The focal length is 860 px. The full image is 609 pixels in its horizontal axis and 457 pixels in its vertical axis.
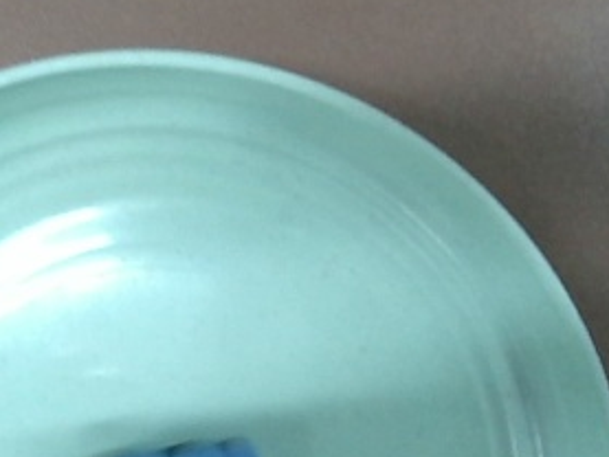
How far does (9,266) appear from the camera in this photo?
187 mm

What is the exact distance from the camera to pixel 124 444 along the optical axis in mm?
192

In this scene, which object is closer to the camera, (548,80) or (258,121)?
(258,121)

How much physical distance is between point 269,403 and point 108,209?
57 mm

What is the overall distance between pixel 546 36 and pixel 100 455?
140 millimetres

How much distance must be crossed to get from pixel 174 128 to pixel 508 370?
0.088 m

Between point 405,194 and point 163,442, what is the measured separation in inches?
3.08

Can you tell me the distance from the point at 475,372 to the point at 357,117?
0.063 meters

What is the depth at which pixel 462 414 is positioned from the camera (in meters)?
0.193

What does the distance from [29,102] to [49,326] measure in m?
0.051

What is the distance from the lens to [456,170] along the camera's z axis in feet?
0.564

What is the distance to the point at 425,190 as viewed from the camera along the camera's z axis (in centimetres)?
17.9

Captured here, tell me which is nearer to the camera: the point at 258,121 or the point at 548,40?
the point at 258,121

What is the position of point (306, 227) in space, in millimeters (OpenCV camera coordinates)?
(0, 0, 189)

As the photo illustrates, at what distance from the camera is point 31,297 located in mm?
189

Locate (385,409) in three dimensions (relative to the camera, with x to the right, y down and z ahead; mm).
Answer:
(18, 41, 194)

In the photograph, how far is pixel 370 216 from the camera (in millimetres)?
186

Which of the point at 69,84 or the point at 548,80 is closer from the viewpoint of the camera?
the point at 69,84

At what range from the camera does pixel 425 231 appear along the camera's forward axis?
0.603 ft

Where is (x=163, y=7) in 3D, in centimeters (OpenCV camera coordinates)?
(-3.3, -5.1, 19.3)

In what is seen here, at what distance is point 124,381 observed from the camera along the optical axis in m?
0.191
